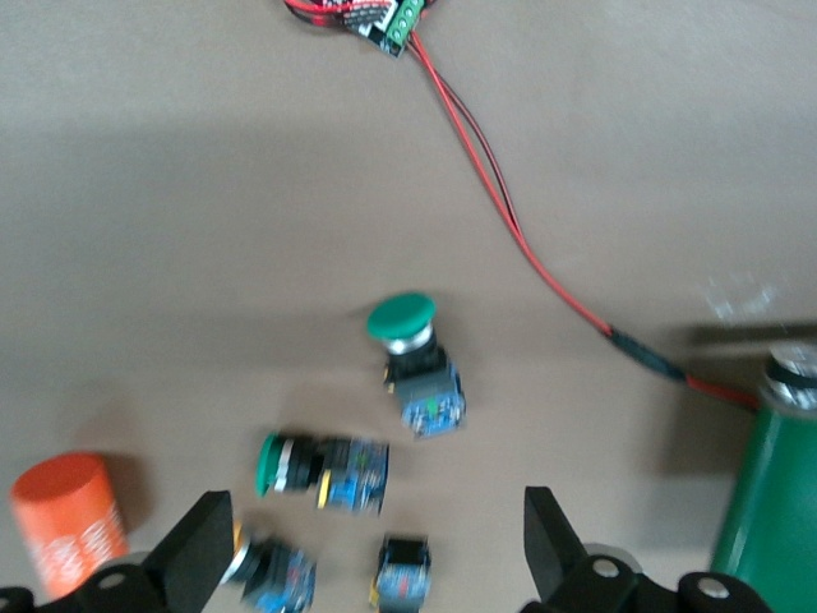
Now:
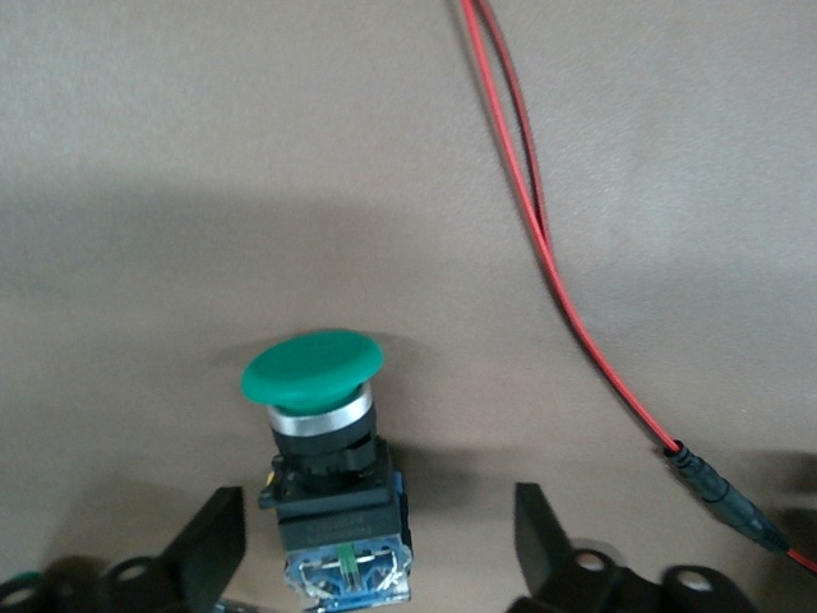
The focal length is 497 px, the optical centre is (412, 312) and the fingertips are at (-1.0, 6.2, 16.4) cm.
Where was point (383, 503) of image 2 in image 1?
[446, 378]
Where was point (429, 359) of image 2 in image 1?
[461, 301]
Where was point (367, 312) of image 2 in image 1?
[425, 280]
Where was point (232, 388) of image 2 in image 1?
[360, 330]
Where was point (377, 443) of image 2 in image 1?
[438, 350]
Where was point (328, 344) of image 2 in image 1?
[407, 303]
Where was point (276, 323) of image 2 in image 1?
[376, 293]
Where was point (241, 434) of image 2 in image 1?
[368, 353]
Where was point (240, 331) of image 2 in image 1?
[358, 299]
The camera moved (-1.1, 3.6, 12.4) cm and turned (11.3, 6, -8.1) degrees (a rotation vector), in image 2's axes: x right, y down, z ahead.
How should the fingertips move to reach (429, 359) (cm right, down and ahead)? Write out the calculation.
In image 1: (461, 301)
Lens distortion: small
Without the rotation = (461, 301) rotated by (-11.3, -6, 8.1) degrees = (403, 403)
Shift in y = 403 - 359 = 44 px
Pixels from centre = 403 - 312 = 91 px
Depth = (focal length · move down - pixels from centre · move ahead) / shift = (497 · 3.6 - 91 · 12.4) / 44 = (1789.2 - 1128.4) / 44 = 660.8 / 44 = 15.0 cm
Right of the camera = (x - centre x) · depth / focal length = (429 - 412) · 15.0 / 497 = 0.5 cm
Down from the camera = (y - centre y) · depth / focal length = (359 - 312) · 15.0 / 497 = 1.4 cm
Offset = (right, down, depth) - fingertips = (0.5, 1.4, 15.0) - (-1.0, 6.2, 16.4) = (1.5, -4.8, -1.4) cm
If I closed now, would that point be between the fingertips? no
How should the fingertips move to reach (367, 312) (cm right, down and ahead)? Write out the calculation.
In image 1: (425, 280)
Lens distortion: small
Without the rotation = (425, 280) rotated by (-11.3, -6, 8.1) degrees = (370, 377)
Shift in y = 377 - 312 = 65 px
Pixels from centre = 377 - 312 = 65 px
Depth = (focal length · move down - pixels from centre · move ahead) / shift = (497 · 3.6 - 65 · 12.4) / 65 = (1789.2 - 806) / 65 = 983.2 / 65 = 15.1 cm
Right of the camera = (x - centre x) · depth / focal length = (367 - 412) · 15.1 / 497 = -1.4 cm
Down from the camera = (y - centre y) · depth / focal length = (312 - 312) · 15.1 / 497 = 0.0 cm
Offset = (right, down, depth) - fingertips = (-1.4, 0.0, 15.1) - (-1.0, 6.2, 16.4) = (-0.4, -6.2, -1.3) cm
If I closed now, would that point be between the fingertips? no
